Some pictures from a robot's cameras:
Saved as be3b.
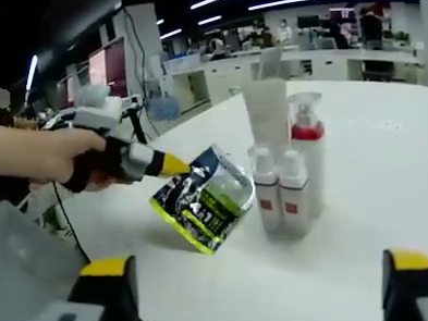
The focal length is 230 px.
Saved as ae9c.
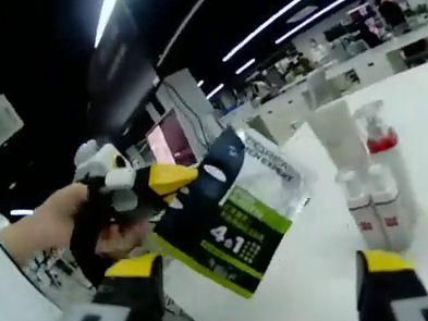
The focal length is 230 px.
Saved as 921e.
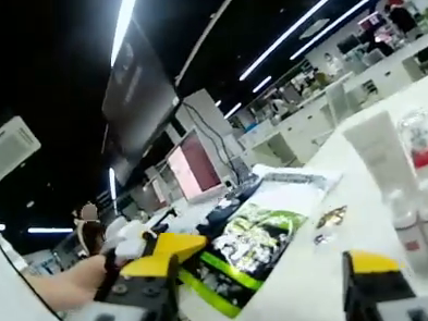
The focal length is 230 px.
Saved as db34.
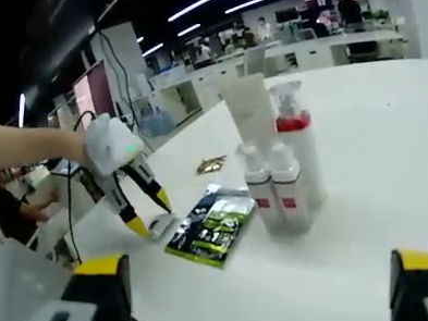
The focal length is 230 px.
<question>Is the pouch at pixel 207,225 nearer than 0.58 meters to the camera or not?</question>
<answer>yes</answer>
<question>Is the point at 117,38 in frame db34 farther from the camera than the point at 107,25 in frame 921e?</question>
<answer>yes</answer>
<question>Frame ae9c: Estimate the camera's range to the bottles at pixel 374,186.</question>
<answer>0.186 meters</answer>
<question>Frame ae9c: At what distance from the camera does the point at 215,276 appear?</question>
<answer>0.191 meters</answer>
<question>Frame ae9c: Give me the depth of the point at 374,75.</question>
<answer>1.714 meters</answer>
